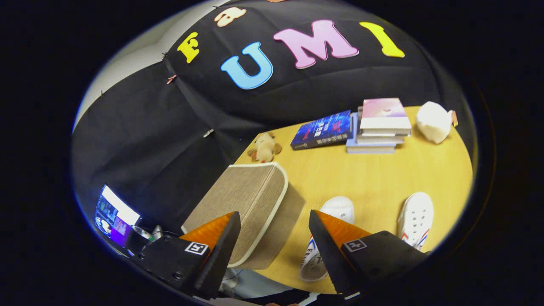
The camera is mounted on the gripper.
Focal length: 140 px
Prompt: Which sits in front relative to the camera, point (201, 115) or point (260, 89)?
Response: point (260, 89)

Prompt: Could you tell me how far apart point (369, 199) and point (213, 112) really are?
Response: 1211 mm

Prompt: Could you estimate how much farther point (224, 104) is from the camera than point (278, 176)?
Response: 682 mm

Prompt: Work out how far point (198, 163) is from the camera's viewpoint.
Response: 1028 mm

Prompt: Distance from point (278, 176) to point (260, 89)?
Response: 744 mm

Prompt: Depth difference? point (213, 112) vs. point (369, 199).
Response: 765 mm

